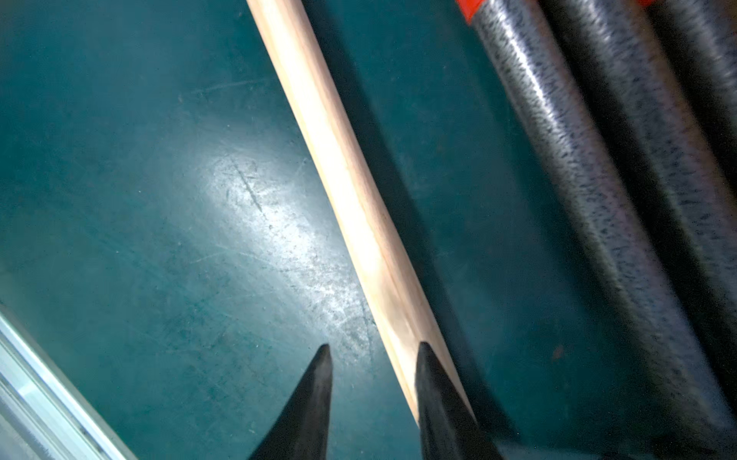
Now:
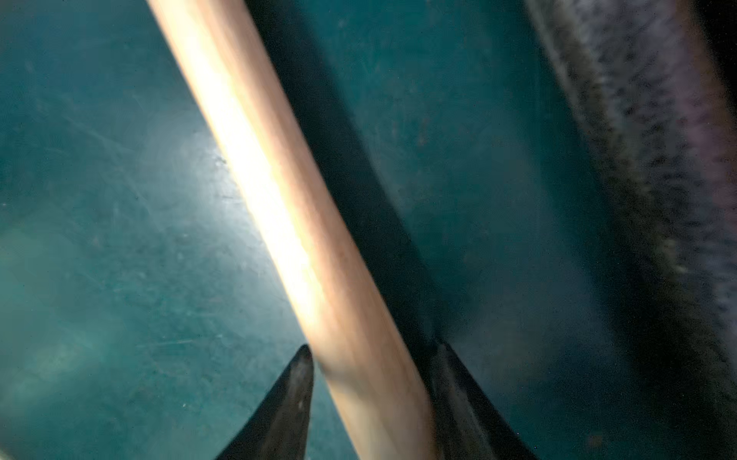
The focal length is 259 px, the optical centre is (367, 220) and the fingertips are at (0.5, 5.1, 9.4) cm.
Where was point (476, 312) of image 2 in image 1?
[469, 267]
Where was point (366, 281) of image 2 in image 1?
[396, 235]
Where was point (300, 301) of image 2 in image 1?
[356, 248]
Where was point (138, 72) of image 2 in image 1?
[258, 103]
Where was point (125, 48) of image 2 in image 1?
[250, 88]
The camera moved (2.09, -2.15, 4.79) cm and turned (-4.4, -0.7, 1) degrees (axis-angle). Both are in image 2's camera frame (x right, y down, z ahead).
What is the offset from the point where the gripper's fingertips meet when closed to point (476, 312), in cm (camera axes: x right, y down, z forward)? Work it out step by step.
In image 1: (469, 267)
Lens distortion: small
Corrected for the turn = (469, 267) rotated by (4.4, 0.7, -1) degrees = (472, 245)
Disparity in y = 245 − 312 = -67 px
Pixels from centre = 245 − 220 = 25 px
Depth = (focal length × move down − pixels from centre × move ahead) ÷ disparity = (259 × (-2.15) − 25 × 4.79) ÷ (-67) = (-556.85 − 119.75) ÷ (-67) = -676.6 ÷ (-67) = 10.1 cm
Right of the camera ≈ 4.2 cm
Down from the camera ≈ 3.4 cm
Offset = (right, down, depth) − fingertips = (4.2, 3.4, 10.1) − (0.5, 5.1, 9.4) = (3.7, -1.7, 0.7) cm
Would closing now pinch that exact spot? maybe
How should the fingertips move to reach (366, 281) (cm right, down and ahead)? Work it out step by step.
In image 1: (396, 235)
Lens distortion: small
Corrected for the turn = (396, 235) rotated by (4.4, 0.7, -1) degrees = (399, 215)
Disparity in y = 215 − 281 = -66 px
Pixels from centre = 215 − 220 = -5 px
Depth = (focal length × move down − pixels from centre × move ahead) ÷ disparity = (259 × (-2.15) − (-5) × 4.79) ÷ (-66) = (-556.85 − (-23.95)) ÷ (-66) = -532.9 ÷ (-66) = 8.1 cm
Right of the camera = (x − centre x) × depth ÷ focal length = (366 − 367) × 8.1 ÷ 259 = 0.0 cm
Down from the camera = (y − centre y) × depth ÷ focal length = (281 − 220) × 8.1 ÷ 259 = 1.9 cm
Offset = (right, down, depth) − fingertips = (0.0, 1.9, 8.1) − (0.5, 5.1, 9.4) = (-0.5, -3.2, -1.3) cm
Would closing now pinch that exact spot? no
